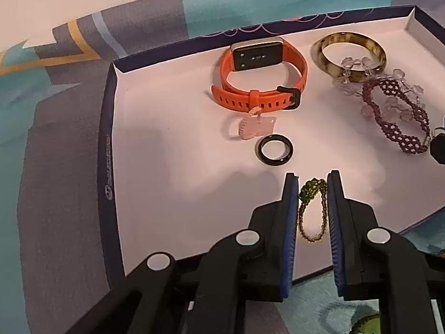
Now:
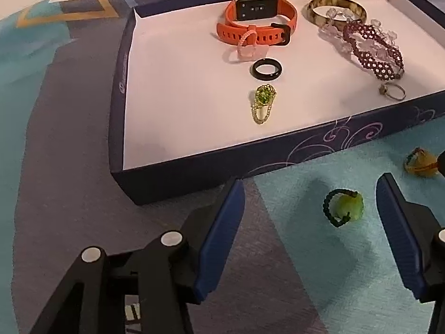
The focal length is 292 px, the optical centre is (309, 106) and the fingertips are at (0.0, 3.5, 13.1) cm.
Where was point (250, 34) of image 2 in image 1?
[252, 99]
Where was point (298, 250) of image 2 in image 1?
out of view
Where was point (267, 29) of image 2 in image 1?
[272, 95]
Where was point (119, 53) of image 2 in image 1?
[100, 136]
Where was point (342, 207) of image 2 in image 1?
[368, 331]
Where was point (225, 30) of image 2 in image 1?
[222, 95]
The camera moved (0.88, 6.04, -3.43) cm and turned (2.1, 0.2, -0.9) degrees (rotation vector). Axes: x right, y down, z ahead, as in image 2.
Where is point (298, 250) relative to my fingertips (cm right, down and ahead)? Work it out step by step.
In image 1: out of view, so can't triangulate
Estimated depth ≈ 12.7 cm
Right of the camera ≈ -0.5 cm
Down from the camera ≈ 6.9 cm
From the fingertips = (right, down, depth) - fingertips = (-0.5, 6.9, 12.7) - (0.0, 3.5, 13.1) = (-0.5, 3.4, -0.4) cm
Between the fingers? no
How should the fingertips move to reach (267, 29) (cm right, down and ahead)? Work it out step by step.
In image 1: (272, 95)
Lens distortion: small
Without the rotation = (272, 95) rotated by (-2.1, -0.2, 0.9) degrees = (271, 105)
Parallax in y = 105 - 29 = 76 px
Pixels from centre = 105 - 106 = -1 px
Depth = (focal length · move down - pixels from centre · move ahead) / parallax = (292 · 6.04 - (-1) · (-3.43)) / 76 = (1763.68 - 3.43) / 76 = 1760.25 / 76 = 23.2 cm
Right of the camera ≈ -3.5 cm
Down from the camera ≈ -6.3 cm
From the fingertips = (right, down, depth) - fingertips = (-3.5, -6.3, 23.2) - (0.0, 3.5, 13.1) = (-3.5, -9.8, 10.1) cm
Between the fingers? no
